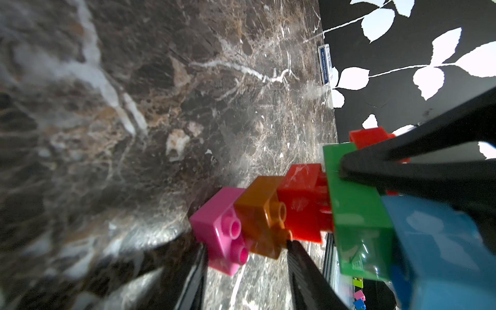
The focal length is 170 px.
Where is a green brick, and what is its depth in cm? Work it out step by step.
Pixel: (364, 229)
Edges: (333, 216), (385, 209)
Apparent span = √((385 − 333)² + (216 − 209)²) = 52 px
True span ≈ 2.0 cm
Distance = focal length × true span ÷ apparent span = 170 × 2.0 ÷ 52 = 6.5 cm
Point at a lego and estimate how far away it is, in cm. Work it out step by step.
Pixel: (216, 223)
Edges: (194, 233), (241, 231)
Apparent span = √((241 − 194)² + (233 − 231)²) = 47 px
True span ≈ 2.5 cm
Distance = focal length × true span ÷ apparent span = 170 × 2.5 ÷ 47 = 9.0 cm
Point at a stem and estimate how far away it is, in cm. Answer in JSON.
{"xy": [417, 66], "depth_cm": 52.9}
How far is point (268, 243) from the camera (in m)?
0.09
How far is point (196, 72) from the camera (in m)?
0.10
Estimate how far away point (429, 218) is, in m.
0.06
